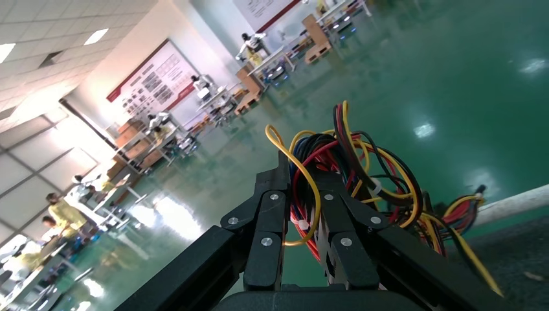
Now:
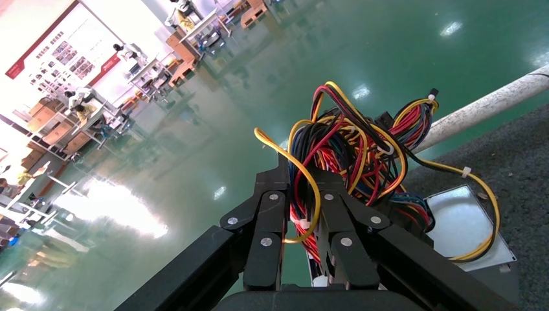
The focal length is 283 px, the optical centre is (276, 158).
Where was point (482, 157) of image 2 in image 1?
[531, 239]
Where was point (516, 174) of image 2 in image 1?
out of view
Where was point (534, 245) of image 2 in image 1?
out of view
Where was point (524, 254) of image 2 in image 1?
out of view
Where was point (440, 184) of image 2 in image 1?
[490, 257]
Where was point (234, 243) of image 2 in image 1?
on the gripper
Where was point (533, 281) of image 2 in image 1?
out of view
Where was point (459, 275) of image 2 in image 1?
on the gripper
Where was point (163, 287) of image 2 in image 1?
on the gripper
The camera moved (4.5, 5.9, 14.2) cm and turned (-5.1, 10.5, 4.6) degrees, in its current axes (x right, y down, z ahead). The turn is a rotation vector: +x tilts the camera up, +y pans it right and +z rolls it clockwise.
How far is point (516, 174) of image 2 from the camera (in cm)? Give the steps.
In image 1: out of view, so can't triangulate
Estimated depth ≈ 34.7 cm
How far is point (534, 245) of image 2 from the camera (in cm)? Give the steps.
In image 1: out of view, so can't triangulate
Estimated depth ≈ 29.4 cm
